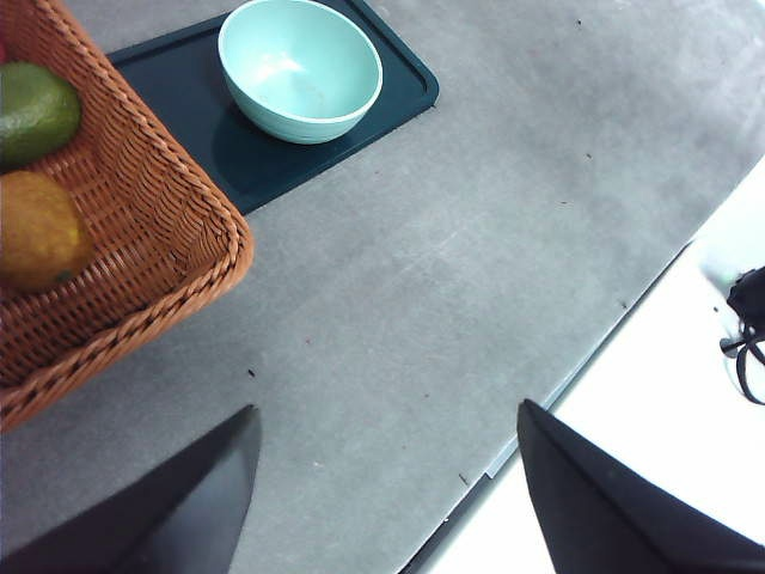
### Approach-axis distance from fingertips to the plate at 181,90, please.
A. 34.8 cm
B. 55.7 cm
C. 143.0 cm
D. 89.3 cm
A

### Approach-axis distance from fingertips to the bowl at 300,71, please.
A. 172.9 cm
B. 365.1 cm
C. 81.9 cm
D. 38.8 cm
D

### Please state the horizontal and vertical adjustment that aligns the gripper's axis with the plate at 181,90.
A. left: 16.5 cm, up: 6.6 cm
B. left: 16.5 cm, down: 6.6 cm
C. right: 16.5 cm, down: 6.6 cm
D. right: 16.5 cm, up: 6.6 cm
A

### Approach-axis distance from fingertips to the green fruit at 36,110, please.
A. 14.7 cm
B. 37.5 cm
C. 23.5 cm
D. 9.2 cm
C

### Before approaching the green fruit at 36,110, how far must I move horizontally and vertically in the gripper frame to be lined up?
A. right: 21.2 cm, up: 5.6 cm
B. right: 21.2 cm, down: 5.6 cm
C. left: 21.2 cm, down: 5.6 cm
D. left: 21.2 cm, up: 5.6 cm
D

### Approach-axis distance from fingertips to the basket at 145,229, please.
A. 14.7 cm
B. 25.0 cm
B

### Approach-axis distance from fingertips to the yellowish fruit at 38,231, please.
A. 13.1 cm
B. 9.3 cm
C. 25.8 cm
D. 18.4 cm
D

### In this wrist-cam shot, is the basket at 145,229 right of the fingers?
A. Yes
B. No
B

